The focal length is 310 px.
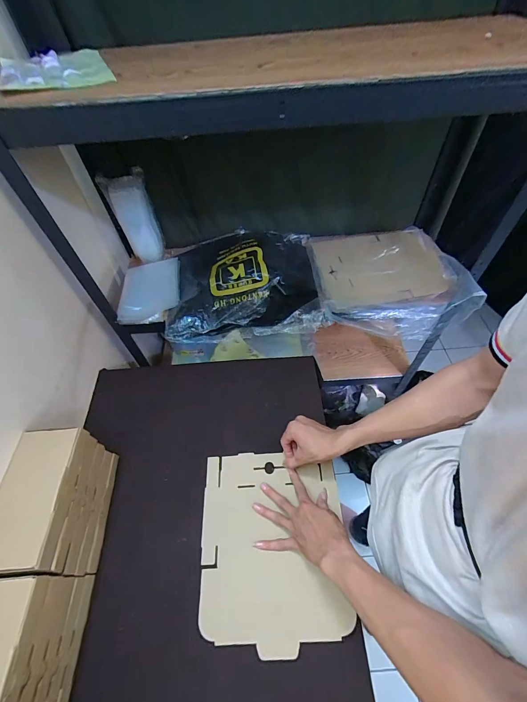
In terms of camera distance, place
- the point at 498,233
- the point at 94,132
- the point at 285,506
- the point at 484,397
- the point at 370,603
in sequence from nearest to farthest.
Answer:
the point at 370,603 → the point at 484,397 → the point at 94,132 → the point at 285,506 → the point at 498,233

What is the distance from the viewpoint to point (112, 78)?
1.569 ft

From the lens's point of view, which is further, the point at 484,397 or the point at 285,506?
the point at 285,506

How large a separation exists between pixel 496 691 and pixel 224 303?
0.71 metres

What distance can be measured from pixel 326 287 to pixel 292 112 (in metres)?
0.41

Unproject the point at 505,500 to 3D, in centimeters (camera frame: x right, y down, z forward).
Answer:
(20.6, 12.7, 26.0)

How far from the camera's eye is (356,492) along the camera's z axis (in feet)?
4.34

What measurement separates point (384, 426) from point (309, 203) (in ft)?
2.12

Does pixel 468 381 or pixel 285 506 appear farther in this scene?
pixel 285 506

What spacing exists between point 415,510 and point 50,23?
1.06 meters

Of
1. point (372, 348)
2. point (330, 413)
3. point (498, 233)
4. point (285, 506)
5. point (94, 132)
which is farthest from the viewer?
point (330, 413)

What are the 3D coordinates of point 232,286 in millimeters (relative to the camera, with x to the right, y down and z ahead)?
(-80, -165, 785)

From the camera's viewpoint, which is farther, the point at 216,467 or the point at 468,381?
the point at 216,467

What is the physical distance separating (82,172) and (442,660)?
1.02 m

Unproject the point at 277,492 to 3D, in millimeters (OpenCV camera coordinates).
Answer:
(26, 273, 592)

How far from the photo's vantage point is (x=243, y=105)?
42.1cm

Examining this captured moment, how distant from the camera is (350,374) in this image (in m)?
1.08

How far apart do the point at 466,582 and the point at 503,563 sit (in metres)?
0.10

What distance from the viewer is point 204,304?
0.77 meters

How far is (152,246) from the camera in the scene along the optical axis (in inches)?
34.52

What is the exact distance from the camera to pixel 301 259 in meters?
0.85

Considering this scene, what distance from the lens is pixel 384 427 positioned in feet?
1.63

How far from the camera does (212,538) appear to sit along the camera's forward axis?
56.6 centimetres
